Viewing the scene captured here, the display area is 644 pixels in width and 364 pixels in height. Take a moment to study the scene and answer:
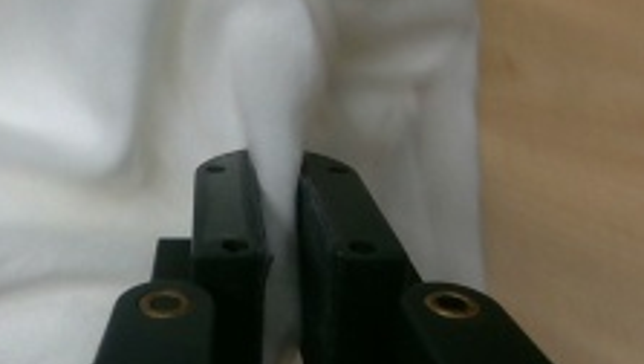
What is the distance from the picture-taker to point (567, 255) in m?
0.173

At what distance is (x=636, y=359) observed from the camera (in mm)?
159

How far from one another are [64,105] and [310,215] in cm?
10.2

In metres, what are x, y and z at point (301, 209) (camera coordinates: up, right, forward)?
(-0.004, -0.003, 0.094)

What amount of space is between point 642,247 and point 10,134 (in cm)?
16.8

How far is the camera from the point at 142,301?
0.068 metres

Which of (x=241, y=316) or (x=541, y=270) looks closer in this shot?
(x=241, y=316)

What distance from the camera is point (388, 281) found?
0.079 metres

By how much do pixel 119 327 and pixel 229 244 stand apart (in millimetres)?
19

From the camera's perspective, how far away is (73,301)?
0.480 feet

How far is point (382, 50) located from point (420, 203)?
0.043 m

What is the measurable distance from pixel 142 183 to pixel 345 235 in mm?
93

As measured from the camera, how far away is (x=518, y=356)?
2.59 inches

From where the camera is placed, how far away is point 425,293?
3.06 inches

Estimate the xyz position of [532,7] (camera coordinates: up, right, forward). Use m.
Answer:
(0.056, 0.066, 0.217)

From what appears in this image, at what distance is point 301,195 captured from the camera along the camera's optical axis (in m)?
0.095

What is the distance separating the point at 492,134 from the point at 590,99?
0.098 ft

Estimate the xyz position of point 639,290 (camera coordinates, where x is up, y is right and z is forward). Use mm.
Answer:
(-26, 75, 168)

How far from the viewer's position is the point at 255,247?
76 mm

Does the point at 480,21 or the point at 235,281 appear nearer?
the point at 235,281
